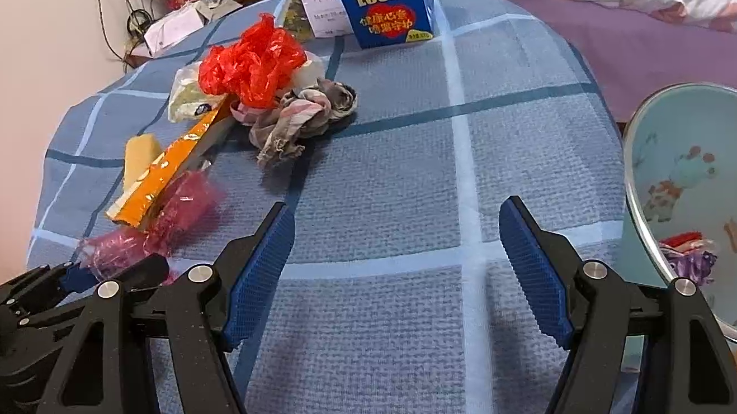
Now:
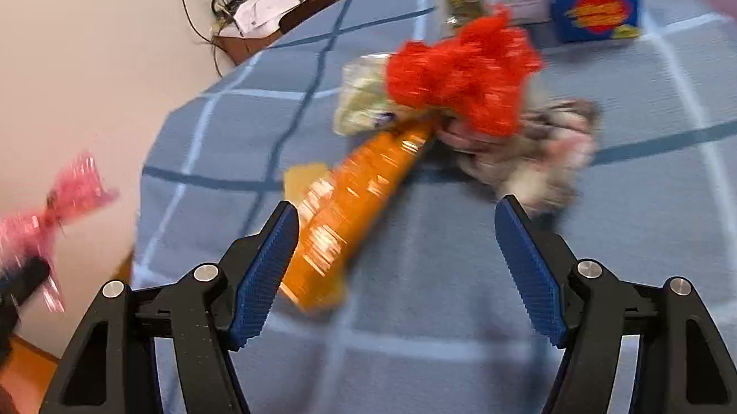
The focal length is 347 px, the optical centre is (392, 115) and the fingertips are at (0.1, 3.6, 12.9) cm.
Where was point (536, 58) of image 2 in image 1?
[300, 51]
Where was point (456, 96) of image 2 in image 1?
[233, 83]
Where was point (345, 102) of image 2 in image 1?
[175, 96]
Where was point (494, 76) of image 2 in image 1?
[256, 65]
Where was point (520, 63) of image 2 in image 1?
[281, 55]
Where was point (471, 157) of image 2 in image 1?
[250, 128]
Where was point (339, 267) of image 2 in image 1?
[150, 215]
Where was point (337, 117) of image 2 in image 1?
[170, 108]
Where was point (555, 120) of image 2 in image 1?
[299, 94]
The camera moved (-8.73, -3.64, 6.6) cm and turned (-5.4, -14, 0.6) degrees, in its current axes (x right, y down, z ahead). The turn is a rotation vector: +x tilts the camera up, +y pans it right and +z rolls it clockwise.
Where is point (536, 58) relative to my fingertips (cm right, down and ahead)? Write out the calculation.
In image 1: (300, 51)
Lens distortion: too large to triangulate
Depth ≈ 17.5 cm
Right of the camera ≈ 7.8 cm
Down from the camera ≈ -3.1 cm
Offset = (right, down, depth) - fingertips = (7.8, -3.1, 17.5) - (0.1, 3.6, 12.9) = (7.7, -6.7, 4.6) cm
Is that point where the fingertips would close? no
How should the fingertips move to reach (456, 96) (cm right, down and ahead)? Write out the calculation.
In image 1: (233, 83)
Lens distortion: too large to triangulate
Depth ≈ 17.6 cm
Right of the camera = (x - centre x) · depth / focal length = (456 - 392) · 17.6 / 347 = 3.2 cm
Down from the camera = (y - centre y) · depth / focal length = (96 - 115) · 17.6 / 347 = -1.0 cm
Offset = (right, down, depth) - fingertips = (3.2, -1.0, 17.6) - (0.1, 3.6, 12.9) = (3.1, -4.6, 4.7) cm
Is that point where the fingertips would close? no
